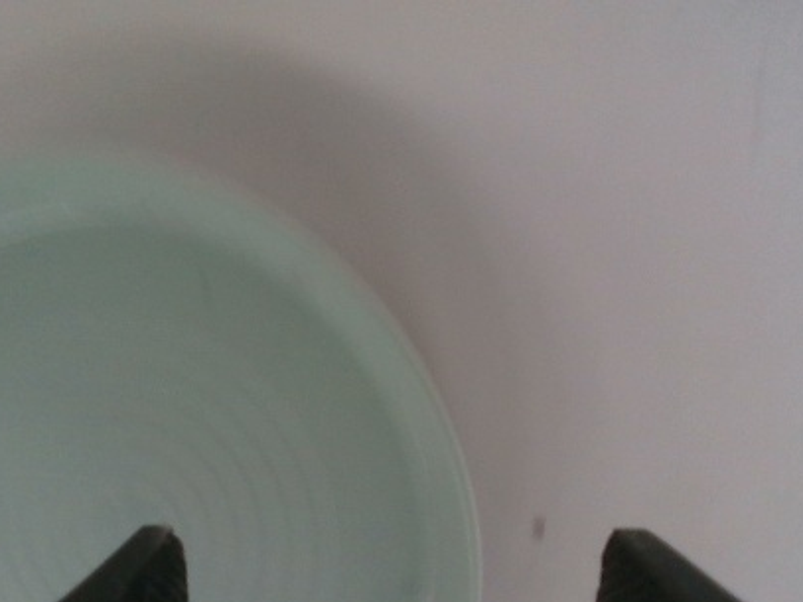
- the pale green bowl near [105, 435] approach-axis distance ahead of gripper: 114 mm.
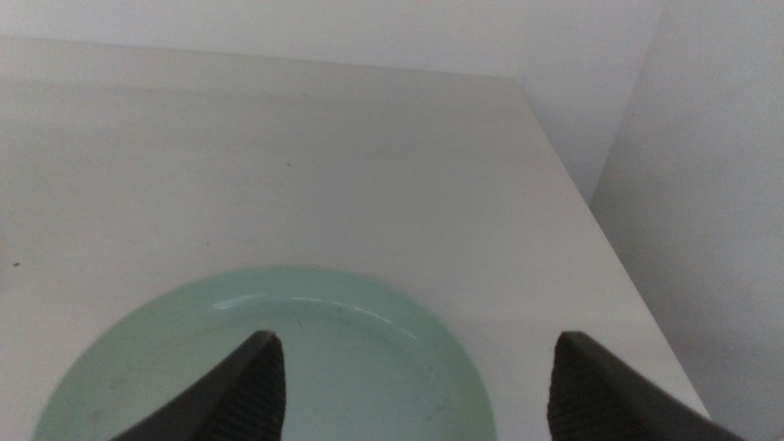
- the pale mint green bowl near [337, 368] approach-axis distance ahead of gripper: 127 mm.
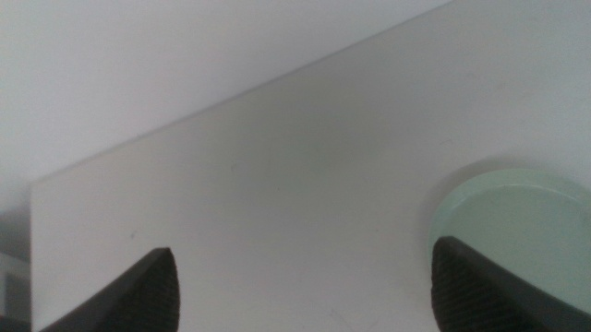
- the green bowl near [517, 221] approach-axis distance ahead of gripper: 286 mm.
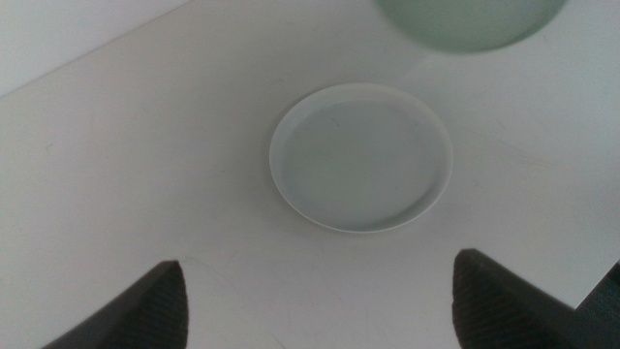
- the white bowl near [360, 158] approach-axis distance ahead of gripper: 339 mm.
